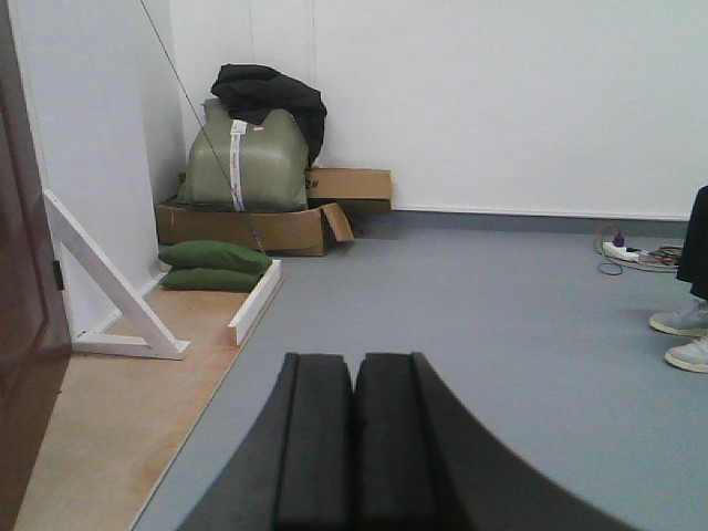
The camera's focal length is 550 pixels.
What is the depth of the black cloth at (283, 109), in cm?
277.3
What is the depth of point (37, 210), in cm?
163.9
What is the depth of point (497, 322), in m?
2.083
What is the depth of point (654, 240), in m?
2.979
